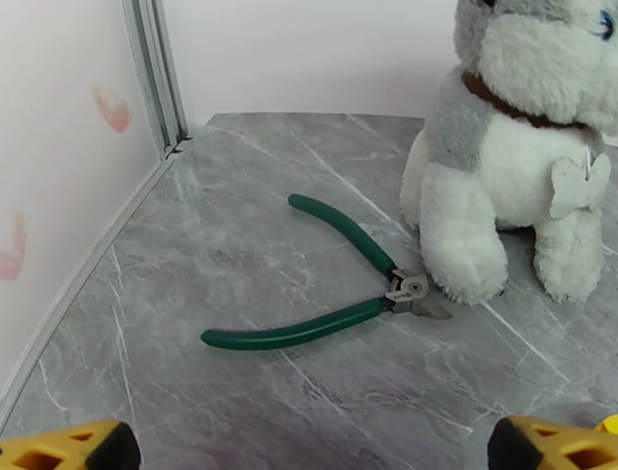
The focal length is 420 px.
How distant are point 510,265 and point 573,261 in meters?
0.051

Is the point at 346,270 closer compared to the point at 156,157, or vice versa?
the point at 346,270

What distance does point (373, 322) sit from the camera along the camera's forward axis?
238 mm

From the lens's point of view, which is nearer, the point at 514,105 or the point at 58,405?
the point at 514,105

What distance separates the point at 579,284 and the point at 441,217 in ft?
0.342

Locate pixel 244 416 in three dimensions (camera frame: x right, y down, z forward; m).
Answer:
(-0.034, 0.093, 0.197)

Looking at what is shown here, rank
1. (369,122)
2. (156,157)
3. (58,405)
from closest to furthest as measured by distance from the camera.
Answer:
(58,405)
(369,122)
(156,157)

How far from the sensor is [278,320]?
0.800 ft

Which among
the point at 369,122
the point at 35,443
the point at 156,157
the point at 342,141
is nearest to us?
the point at 35,443

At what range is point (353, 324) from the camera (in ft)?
0.759

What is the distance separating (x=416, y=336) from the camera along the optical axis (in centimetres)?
22.7

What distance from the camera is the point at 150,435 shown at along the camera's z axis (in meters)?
0.188

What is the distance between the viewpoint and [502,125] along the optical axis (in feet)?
0.621

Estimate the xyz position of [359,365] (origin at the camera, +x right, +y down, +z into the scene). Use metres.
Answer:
(0.027, 0.071, 0.216)

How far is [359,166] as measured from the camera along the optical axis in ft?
1.198

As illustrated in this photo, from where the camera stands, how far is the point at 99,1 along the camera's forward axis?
33.1cm

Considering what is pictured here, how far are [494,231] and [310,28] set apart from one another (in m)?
0.291

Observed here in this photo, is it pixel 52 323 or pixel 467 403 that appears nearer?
pixel 467 403

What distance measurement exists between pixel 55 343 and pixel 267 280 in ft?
0.515

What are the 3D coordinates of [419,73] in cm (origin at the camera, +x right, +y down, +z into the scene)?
(11.6, -17.1, 40.4)

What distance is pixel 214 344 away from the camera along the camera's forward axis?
0.226m

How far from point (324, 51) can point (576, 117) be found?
30.6 cm

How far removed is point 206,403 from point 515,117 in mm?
219
